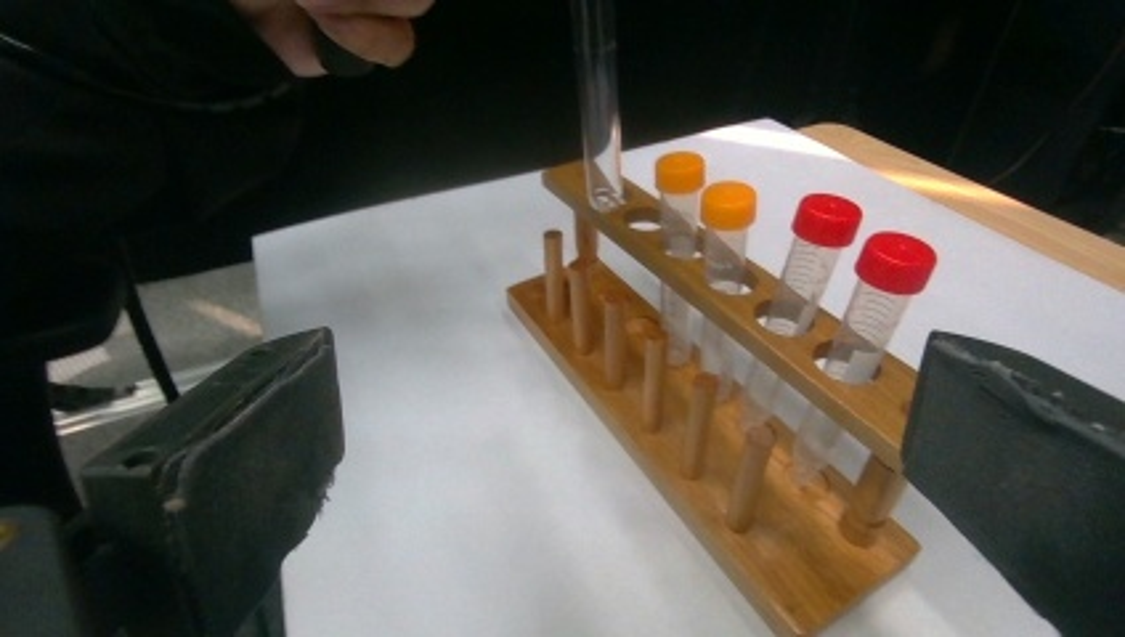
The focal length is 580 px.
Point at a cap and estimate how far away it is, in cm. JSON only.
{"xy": [895, 261], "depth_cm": 17.3}
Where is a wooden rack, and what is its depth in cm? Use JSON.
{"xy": [807, 545], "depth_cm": 22.6}
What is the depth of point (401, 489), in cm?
27.0
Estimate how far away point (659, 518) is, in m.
0.25
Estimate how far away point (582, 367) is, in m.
0.31
